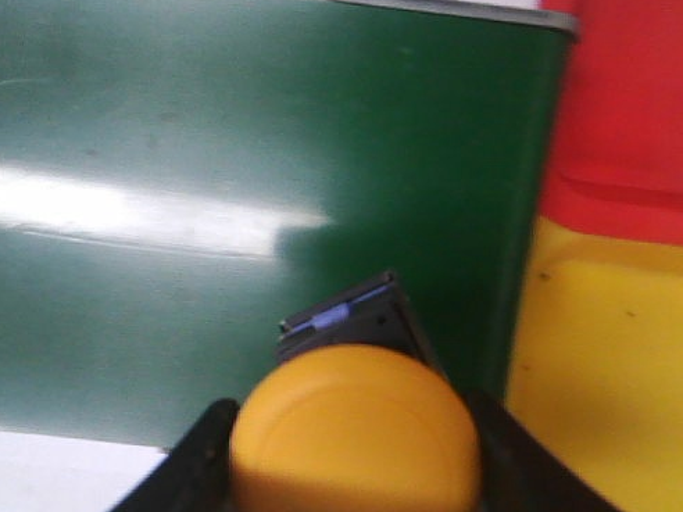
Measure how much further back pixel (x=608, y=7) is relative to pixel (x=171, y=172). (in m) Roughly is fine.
~0.07 m
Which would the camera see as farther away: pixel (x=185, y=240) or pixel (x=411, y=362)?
pixel (x=185, y=240)
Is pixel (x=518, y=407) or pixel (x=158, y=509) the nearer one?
pixel (x=158, y=509)
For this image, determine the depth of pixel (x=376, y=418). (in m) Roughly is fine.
~0.10 m
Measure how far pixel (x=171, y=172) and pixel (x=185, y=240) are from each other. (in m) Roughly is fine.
~0.02 m
